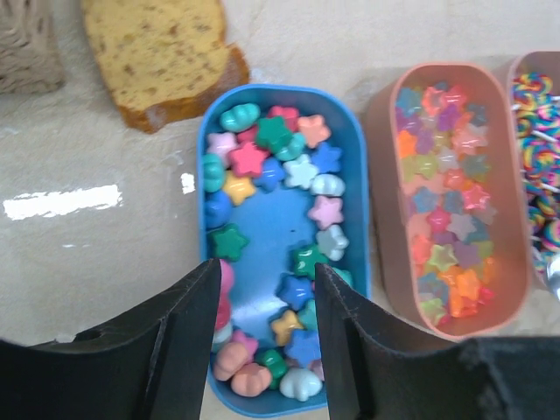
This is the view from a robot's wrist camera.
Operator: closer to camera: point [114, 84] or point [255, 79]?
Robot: Point [114, 84].
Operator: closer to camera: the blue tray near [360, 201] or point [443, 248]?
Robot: The blue tray near [360, 201].
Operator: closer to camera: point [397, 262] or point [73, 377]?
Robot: Point [73, 377].
